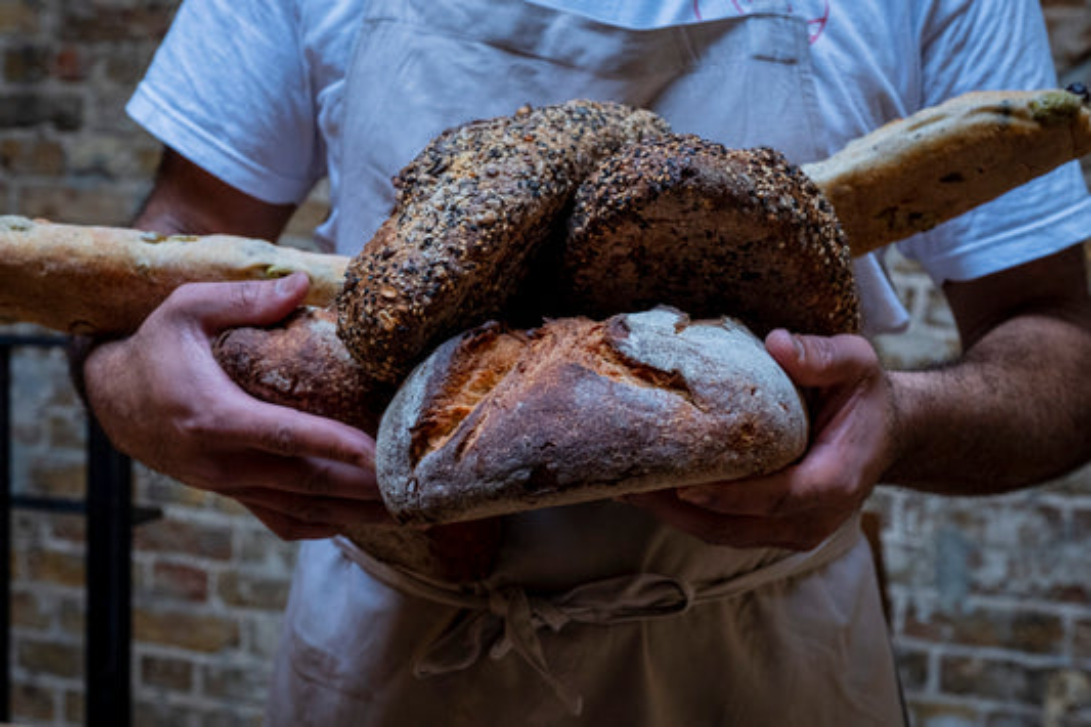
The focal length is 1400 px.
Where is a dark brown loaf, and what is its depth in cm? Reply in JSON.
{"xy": [582, 414], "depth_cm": 74.2}
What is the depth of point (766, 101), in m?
1.070
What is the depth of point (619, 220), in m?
0.793
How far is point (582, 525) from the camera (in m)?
1.078
